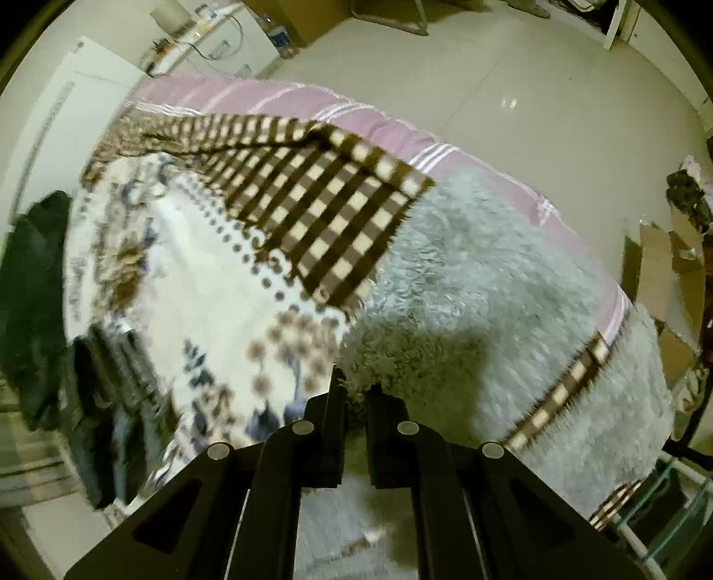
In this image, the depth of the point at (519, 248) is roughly 12.5 cm.
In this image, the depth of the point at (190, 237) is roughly 22.0 cm.
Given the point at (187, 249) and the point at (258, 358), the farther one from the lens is the point at (187, 249).
